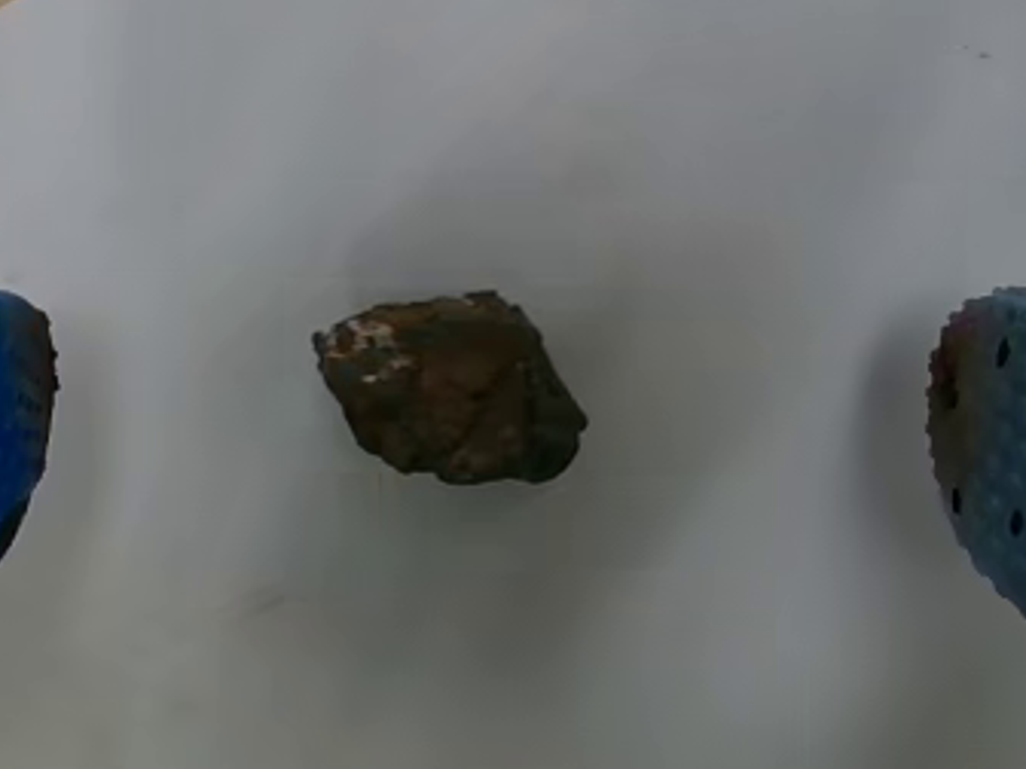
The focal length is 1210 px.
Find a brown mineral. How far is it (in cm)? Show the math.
Location: (447, 386)
Endpoints: (342, 409), (560, 380)
Size in the image = sqrt((560 - 342)^2 + (409 - 380)^2) = 220 px
True size ≈ 2.2 cm
Distance = focal length * true size / size in the image = 1210 * 2.2 / 220 = 12.1 cm
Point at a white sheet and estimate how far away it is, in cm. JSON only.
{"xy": [764, 4], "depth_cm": 11.7}
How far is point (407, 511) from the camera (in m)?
0.14
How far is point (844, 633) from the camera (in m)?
0.14
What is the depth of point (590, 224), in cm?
12.6
